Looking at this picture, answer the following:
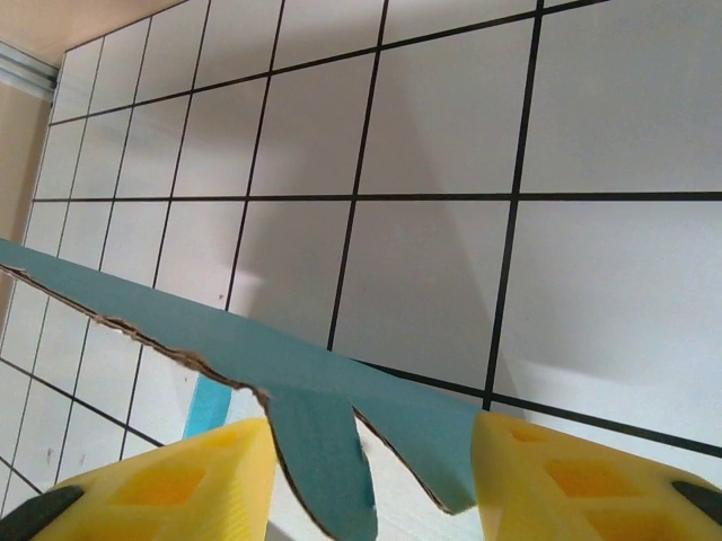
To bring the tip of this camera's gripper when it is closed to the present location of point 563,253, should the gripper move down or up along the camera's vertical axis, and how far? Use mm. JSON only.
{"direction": "up", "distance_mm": 45}

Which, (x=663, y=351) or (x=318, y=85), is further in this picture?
(x=318, y=85)

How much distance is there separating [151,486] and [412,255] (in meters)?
0.198

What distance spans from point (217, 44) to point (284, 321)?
0.263 metres

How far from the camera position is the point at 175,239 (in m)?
0.379

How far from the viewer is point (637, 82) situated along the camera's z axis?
0.660 feet

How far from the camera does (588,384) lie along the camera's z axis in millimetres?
194

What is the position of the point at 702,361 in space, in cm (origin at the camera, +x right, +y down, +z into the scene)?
(13.5, 3.4, 17.4)

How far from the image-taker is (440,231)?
0.245 meters

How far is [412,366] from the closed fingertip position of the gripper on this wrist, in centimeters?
15.2

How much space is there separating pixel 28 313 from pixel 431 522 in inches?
20.70

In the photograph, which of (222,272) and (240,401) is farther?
(222,272)

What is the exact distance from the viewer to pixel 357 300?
268mm

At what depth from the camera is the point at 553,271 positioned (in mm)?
210

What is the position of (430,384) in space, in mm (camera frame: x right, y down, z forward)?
(37, 58, 235)

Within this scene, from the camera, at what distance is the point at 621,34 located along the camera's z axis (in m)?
0.208

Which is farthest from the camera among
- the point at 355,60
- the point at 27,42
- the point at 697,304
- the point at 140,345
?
the point at 27,42

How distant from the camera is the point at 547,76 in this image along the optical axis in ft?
0.737

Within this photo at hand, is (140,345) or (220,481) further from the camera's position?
(140,345)

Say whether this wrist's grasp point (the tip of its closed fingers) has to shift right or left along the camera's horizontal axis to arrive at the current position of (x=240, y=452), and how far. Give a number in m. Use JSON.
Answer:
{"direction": "left", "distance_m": 0.022}

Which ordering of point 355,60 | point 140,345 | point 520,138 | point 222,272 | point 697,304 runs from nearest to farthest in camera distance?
1. point 697,304
2. point 520,138
3. point 355,60
4. point 222,272
5. point 140,345

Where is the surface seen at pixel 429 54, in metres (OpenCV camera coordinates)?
(0.041, -0.132, 0.266)

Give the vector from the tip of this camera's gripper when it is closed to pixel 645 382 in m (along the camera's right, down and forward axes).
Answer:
(0.116, 0.010, 0.090)

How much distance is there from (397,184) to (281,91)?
0.136 meters

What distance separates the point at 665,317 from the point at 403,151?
0.523 ft

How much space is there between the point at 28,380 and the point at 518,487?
23.13 inches

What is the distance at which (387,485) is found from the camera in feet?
0.782
